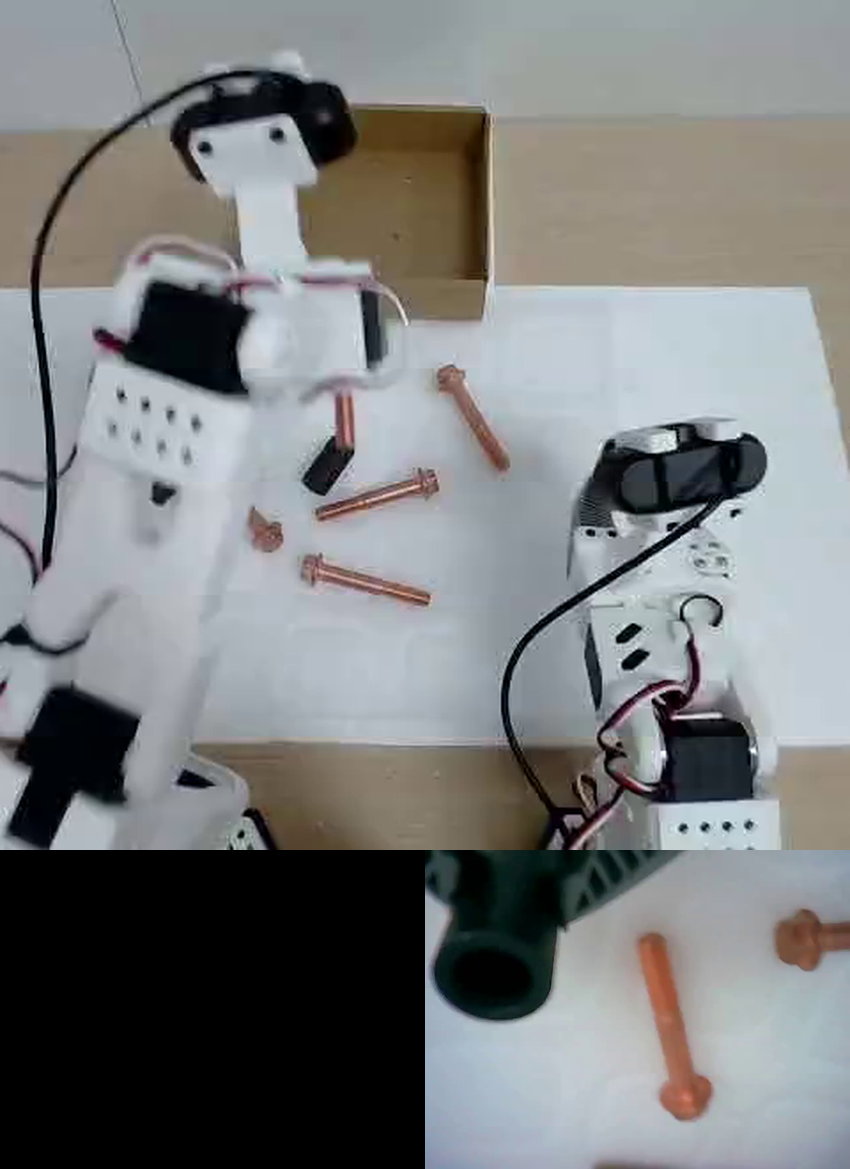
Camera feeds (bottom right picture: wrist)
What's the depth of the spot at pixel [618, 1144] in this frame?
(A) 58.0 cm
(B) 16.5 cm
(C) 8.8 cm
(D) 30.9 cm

B

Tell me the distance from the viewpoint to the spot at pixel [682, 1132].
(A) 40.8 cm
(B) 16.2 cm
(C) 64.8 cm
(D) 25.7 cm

B

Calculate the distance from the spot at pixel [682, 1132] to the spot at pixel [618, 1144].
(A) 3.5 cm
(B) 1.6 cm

A

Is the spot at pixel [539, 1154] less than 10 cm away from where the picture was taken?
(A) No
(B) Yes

A

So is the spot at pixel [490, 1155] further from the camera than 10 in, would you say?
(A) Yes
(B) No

B

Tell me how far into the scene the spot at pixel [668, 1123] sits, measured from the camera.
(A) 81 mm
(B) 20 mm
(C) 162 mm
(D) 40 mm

C

